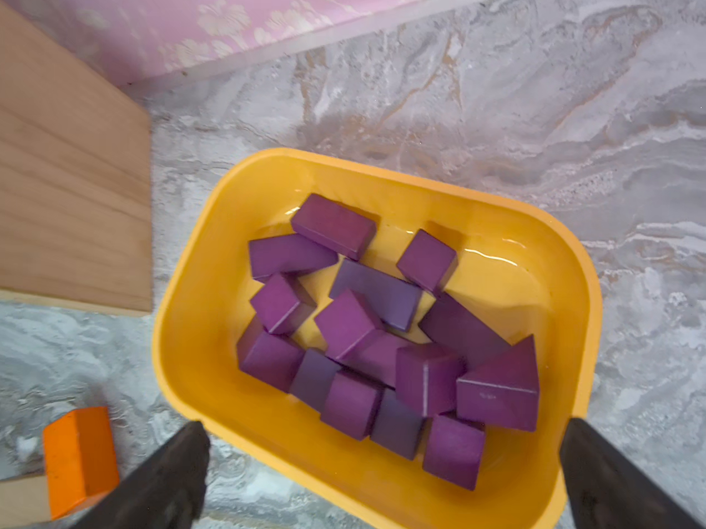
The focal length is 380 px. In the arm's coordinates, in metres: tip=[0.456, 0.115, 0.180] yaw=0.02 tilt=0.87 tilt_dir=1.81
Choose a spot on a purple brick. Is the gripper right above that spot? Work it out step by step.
Purple brick: pixel (328, 223)
Where the gripper would land: (434, 414)
Error right in the image ≈ -0.075 m
Error up in the image ≈ 0.120 m
Image right, in the arm's axes = (cos(yaw), sin(yaw)) = (cos(0.02), sin(0.02)) = (1.000, 0.020)
Image up, in the arm's axes = (-sin(yaw), cos(yaw)) = (-0.020, 1.000)
Move = error right × image right + error up × image up = -0.075 × (1.000, 0.020) + 0.120 × (-0.020, 1.000) = (-0.077, 0.118) m
Goal = tip + move = (0.456, 0.115) + (-0.077, 0.118) = (0.379, 0.233) m
Length of the move = √((-0.077)² + 0.118²) = 0.141 m
Lined up (within 0.02 m)? 0.141 ≥ 0.02, so no
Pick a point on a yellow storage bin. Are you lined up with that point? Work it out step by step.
Yellow storage bin: pixel (524, 280)
Where the gripper would land: (434, 414)
Error right in the image ≈ 0.060 m
Error up in the image ≈ 0.076 m
Image right, in the arm's axes = (cos(yaw), sin(yaw)) = (cos(0.02), sin(0.02)) = (1.000, 0.020)
Image up, in the arm's axes = (-sin(yaw), cos(yaw)) = (-0.020, 1.000)
Move = error right × image right + error up × image up = 0.060 × (1.000, 0.020) + 0.076 × (-0.020, 1.000) = (0.058, 0.077) m
Goal = tip + move = (0.456, 0.115) + (0.058, 0.077) = (0.514, 0.192) m
Length of the move = √(0.058² + 0.077²) = 0.096 m
Lined up (within 0.02 m)? 0.096 ≥ 0.02, so no
